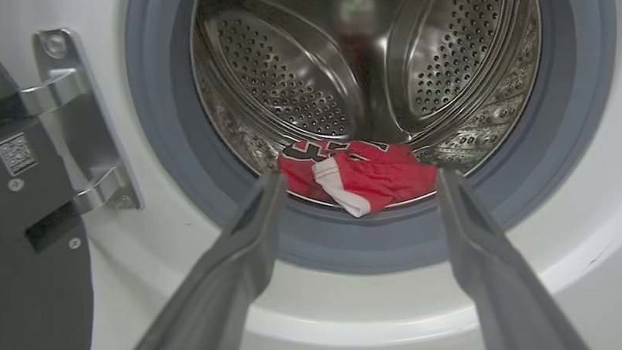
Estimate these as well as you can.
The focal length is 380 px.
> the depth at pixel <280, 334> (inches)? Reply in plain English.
It's roughly 15.7 in from the lens.
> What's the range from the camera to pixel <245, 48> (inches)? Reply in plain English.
26.2 in.
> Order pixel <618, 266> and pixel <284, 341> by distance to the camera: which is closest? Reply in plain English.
Going with pixel <618, 266>.
